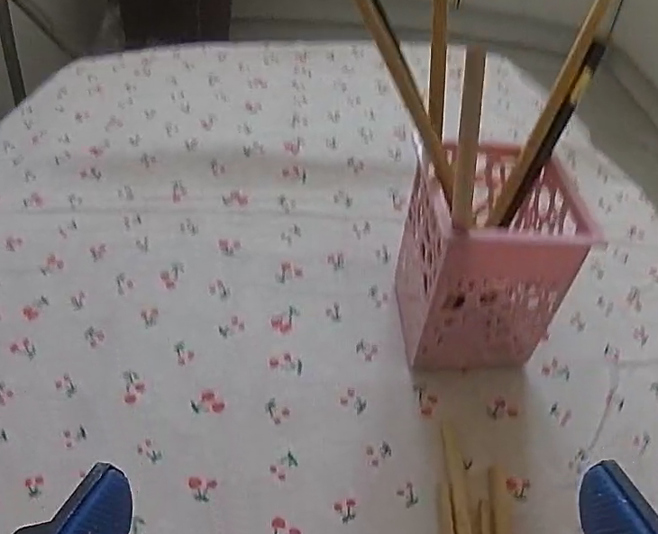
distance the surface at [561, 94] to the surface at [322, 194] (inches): 7.1
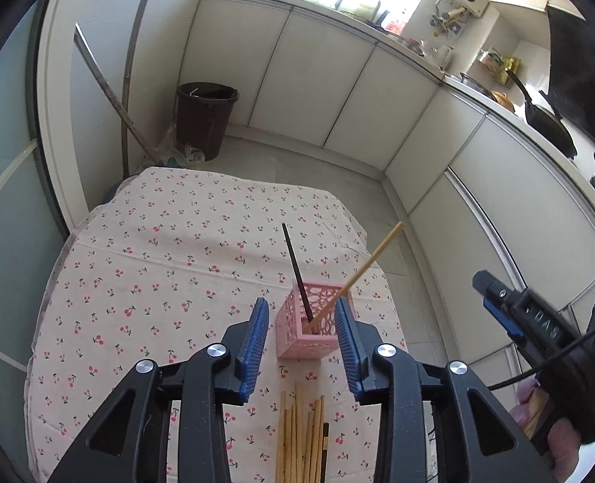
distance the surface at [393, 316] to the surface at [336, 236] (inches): 8.0
